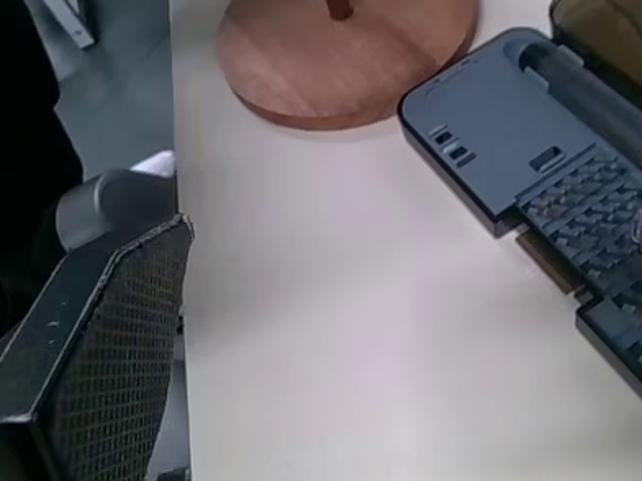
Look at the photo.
please estimate depth for the spot at pixel (559,357)
a. 23.4 cm
b. 59.5 cm
c. 37.3 cm

a.

Is the spot at pixel (82,347) at a shallower depth than the spot at pixel (552,190)?
a. No
b. Yes

b.

Would the spot at pixel (203,380) be farther from the viewpoint than the spot at pixel (64,292)?
a. No
b. Yes

b.

